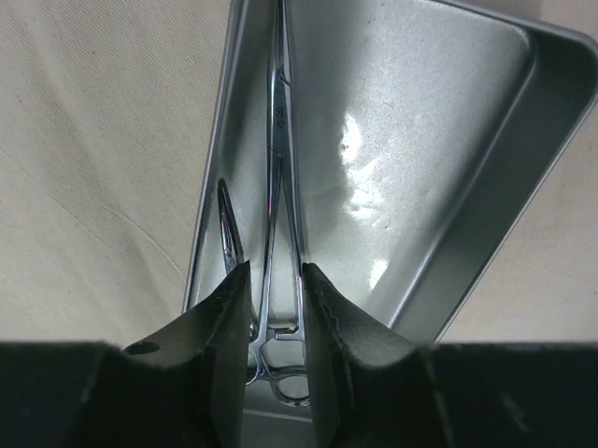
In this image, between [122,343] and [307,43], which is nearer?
[307,43]

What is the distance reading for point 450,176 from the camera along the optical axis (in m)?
0.14

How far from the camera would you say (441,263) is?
0.15 metres

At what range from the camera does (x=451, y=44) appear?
11.5 centimetres

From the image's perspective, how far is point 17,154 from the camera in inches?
5.00

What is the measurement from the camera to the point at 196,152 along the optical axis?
5.12 inches

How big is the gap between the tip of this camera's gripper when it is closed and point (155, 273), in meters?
0.05

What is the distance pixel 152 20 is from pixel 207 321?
82 mm

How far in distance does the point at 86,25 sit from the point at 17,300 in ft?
0.39

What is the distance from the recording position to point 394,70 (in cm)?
11.9

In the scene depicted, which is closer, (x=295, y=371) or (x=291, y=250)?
(x=291, y=250)

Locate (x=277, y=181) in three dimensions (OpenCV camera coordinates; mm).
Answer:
(-7, -14, 137)

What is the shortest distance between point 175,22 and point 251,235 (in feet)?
0.24

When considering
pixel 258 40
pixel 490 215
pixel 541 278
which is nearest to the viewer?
pixel 258 40

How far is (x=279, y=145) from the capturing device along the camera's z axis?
0.13 m

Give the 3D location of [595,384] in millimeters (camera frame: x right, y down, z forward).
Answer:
(23, 13, 33)

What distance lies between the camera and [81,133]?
12.4 cm

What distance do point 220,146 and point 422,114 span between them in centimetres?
6.4

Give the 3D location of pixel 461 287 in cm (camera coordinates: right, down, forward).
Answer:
(5.9, 2.3, 15.0)

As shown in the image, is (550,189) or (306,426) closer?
(550,189)

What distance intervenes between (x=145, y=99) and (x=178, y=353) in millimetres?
83

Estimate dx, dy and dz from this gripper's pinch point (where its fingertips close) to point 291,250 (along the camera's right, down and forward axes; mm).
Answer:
(6, -7, 3)

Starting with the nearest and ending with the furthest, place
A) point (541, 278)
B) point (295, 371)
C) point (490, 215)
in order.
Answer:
point (490, 215)
point (541, 278)
point (295, 371)

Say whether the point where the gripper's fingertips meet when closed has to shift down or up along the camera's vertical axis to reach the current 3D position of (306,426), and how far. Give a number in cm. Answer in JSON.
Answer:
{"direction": "down", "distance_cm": 8.0}

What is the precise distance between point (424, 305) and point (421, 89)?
85mm

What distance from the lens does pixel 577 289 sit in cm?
16.8

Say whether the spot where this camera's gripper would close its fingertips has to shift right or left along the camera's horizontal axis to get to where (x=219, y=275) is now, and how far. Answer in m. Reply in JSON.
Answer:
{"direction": "left", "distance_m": 0.023}
